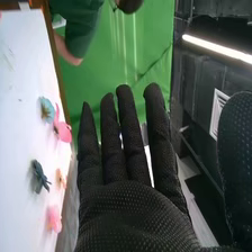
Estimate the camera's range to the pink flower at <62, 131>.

374mm

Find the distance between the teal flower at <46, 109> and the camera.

315mm

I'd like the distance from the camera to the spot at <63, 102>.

480mm

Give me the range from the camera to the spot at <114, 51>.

1495mm

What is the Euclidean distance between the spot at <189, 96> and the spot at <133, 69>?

1683mm

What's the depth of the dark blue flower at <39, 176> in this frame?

263mm

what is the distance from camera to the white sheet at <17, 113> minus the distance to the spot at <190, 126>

-2747mm

